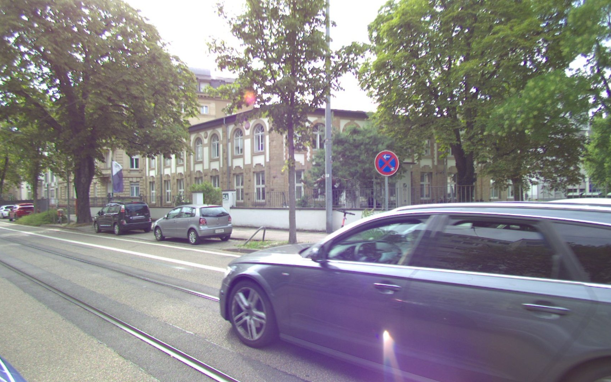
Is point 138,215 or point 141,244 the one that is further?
point 138,215

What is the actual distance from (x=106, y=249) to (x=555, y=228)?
12.1 metres

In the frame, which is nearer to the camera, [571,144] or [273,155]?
[571,144]

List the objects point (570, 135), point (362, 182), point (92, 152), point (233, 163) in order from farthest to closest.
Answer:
point (233, 163) → point (92, 152) → point (362, 182) → point (570, 135)

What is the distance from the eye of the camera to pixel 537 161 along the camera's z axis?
16811 millimetres

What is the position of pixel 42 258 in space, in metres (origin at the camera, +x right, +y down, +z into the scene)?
(-7.31, 1.82, 9.53)

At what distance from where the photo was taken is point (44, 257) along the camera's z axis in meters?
9.90

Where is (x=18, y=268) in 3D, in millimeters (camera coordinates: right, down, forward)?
(-6744, 1770, 8026)

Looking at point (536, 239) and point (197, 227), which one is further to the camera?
point (197, 227)

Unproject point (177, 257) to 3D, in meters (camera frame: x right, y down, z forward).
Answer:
(-3.59, 1.80, 9.79)

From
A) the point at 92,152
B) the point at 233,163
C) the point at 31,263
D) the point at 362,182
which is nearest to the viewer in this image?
the point at 31,263

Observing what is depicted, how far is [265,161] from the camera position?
85.4 feet

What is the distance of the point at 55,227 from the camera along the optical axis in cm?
2317

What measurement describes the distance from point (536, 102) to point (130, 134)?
65.9 feet

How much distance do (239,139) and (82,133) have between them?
11.1 m

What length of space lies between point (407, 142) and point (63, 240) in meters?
17.8

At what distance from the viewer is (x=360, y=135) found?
20833mm

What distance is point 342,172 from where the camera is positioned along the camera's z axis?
1912 centimetres

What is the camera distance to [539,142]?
1685 centimetres

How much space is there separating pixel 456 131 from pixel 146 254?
60.0 ft

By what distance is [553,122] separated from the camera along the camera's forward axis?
585 inches

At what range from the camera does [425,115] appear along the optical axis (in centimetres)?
2182

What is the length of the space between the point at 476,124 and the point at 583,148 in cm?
445
